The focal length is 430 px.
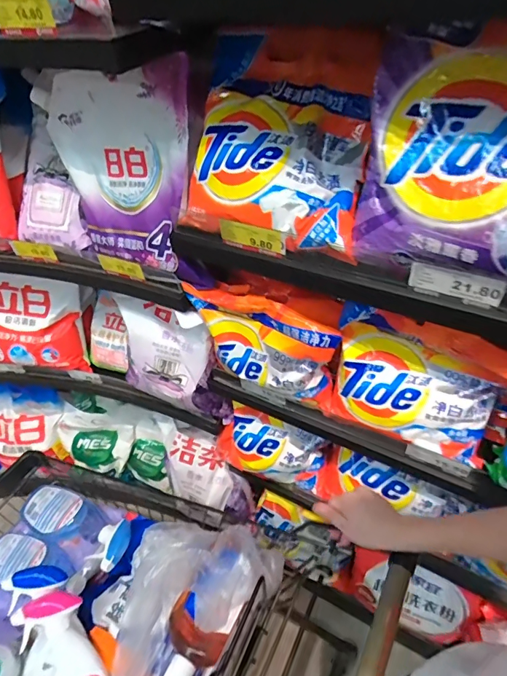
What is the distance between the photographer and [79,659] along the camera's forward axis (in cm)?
64.2

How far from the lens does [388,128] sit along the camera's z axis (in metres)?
0.41

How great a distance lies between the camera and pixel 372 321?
615 millimetres

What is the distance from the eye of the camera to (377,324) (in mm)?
615

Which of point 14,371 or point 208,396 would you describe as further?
point 14,371

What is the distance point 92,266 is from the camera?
0.76m

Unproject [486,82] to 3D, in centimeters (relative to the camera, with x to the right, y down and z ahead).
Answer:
(20.1, -22.0, 37.0)

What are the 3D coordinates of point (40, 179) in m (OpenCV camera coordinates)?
(-0.379, -0.282, 0.764)

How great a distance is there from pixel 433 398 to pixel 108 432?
1055 mm

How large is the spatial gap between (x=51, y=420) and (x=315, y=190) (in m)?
1.21

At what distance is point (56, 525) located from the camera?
839 millimetres

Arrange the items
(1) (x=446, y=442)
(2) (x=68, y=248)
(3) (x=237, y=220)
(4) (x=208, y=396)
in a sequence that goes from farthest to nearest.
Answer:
(4) (x=208, y=396) → (2) (x=68, y=248) → (1) (x=446, y=442) → (3) (x=237, y=220)

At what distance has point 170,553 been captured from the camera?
689 mm

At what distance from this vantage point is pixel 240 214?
0.54m

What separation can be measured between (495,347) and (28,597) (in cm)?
76.4

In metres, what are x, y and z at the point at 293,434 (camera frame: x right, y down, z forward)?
(0.084, 0.200, 0.890)

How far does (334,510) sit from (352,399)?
0.17m

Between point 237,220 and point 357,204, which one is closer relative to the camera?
point 357,204

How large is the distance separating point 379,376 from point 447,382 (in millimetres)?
92

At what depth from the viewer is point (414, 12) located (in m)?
0.32

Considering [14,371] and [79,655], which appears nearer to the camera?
[79,655]

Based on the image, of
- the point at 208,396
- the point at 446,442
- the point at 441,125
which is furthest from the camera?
the point at 208,396

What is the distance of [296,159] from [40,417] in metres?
1.23
